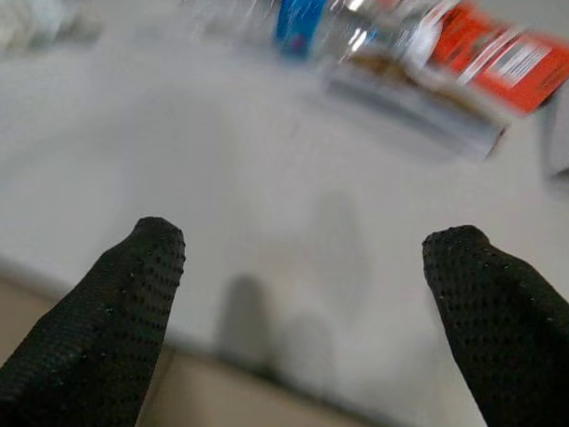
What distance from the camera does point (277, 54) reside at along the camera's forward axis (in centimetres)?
22.1

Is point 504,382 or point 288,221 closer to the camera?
point 504,382

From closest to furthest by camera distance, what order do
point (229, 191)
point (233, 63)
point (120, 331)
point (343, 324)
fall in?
point (120, 331) → point (343, 324) → point (229, 191) → point (233, 63)

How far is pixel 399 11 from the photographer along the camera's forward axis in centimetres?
25.7

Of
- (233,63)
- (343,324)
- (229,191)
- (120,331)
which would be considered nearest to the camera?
(120,331)

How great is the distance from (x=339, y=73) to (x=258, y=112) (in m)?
0.049

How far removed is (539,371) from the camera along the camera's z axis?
6.1cm

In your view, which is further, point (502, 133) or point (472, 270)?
point (502, 133)

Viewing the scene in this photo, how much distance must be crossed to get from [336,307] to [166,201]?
0.080m

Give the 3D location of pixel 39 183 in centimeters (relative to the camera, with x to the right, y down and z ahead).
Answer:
(-10.3, -1.3, 15.4)

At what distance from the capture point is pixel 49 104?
18.4cm

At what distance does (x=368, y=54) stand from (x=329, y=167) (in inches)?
2.96

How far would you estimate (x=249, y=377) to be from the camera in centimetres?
11.7

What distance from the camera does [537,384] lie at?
0.062 meters

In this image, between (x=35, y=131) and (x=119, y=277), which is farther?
(x=35, y=131)

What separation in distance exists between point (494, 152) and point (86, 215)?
0.189 metres

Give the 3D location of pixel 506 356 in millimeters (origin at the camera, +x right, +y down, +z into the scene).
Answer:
(40, 26, 68)

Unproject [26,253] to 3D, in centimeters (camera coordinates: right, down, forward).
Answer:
(-9.4, 1.5, 13.4)

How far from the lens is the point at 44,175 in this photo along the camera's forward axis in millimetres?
157

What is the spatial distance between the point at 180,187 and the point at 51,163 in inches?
2.32

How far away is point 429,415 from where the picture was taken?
4.29 inches

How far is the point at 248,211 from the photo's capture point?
15.3 centimetres

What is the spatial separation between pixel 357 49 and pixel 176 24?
0.118 meters
